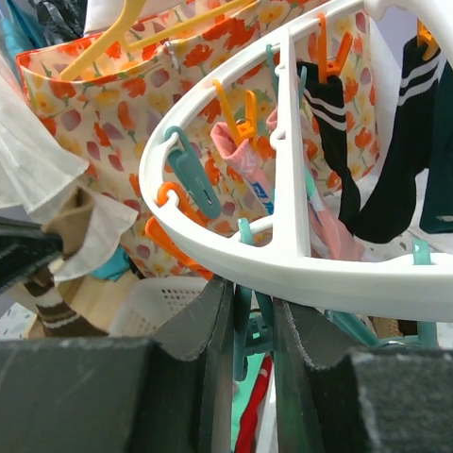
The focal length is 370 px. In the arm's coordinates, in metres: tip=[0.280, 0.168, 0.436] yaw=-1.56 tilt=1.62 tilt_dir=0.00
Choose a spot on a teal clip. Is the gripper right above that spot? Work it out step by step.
Teal clip: pixel (184, 160)
Where the gripper would land: (254, 276)
Gap right in the picture: about -0.042 m
Gap up in the picture: about 0.087 m
Picture right, in the arm's axes = (cos(yaw), sin(yaw)) = (cos(-1.56), sin(-1.56)) = (0.011, -1.000)
Picture up, in the arm's axes = (-sin(yaw), cos(yaw)) = (1.000, 0.011)
Move = gap right * picture right + gap up * picture up = -0.042 * (0.011, -1.000) + 0.087 * (1.000, 0.011) = (0.087, 0.043) m
New position = tip + move = (0.280, 0.168) + (0.087, 0.043) = (0.367, 0.211) m
Distance to move = sqrt(0.087^2 + 0.043^2) = 0.097 m
Lined up (within 0.02 m)? 0.097 >= 0.02, so no
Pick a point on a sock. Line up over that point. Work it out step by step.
Sock: pixel (385, 216)
Where the gripper would land: (254, 276)
Gap right in the picture: about 0.104 m
Gap up in the picture: about 0.239 m
Picture right, in the arm's axes = (cos(yaw), sin(yaw)) = (cos(-1.56), sin(-1.56)) = (0.011, -1.000)
Picture up, in the arm's axes = (-sin(yaw), cos(yaw)) = (1.000, 0.011)
Move = gap right * picture right + gap up * picture up = 0.104 * (0.011, -1.000) + 0.239 * (1.000, 0.011) = (0.240, -0.101) m
New position = tip + move = (0.280, 0.168) + (0.240, -0.101) = (0.520, 0.067) m
Distance to move = sqrt(0.240^2 + (-0.101)^2) = 0.260 m
Already lined up (within 0.02 m)? 0.260 >= 0.02, so no
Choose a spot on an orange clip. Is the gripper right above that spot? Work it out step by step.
Orange clip: pixel (328, 68)
Where the gripper would land: (254, 276)
Gap right in the picture: about 0.058 m
Gap up in the picture: about 0.247 m
Picture right, in the arm's axes = (cos(yaw), sin(yaw)) = (cos(-1.56), sin(-1.56)) = (0.011, -1.000)
Picture up, in the arm's axes = (-sin(yaw), cos(yaw)) = (1.000, 0.011)
Move = gap right * picture right + gap up * picture up = 0.058 * (0.011, -1.000) + 0.247 * (1.000, 0.011) = (0.248, -0.055) m
New position = tip + move = (0.280, 0.168) + (0.248, -0.055) = (0.528, 0.113) m
Distance to move = sqrt(0.248^2 + (-0.055)^2) = 0.254 m
Lined up (within 0.02 m)? 0.254 >= 0.02, so no
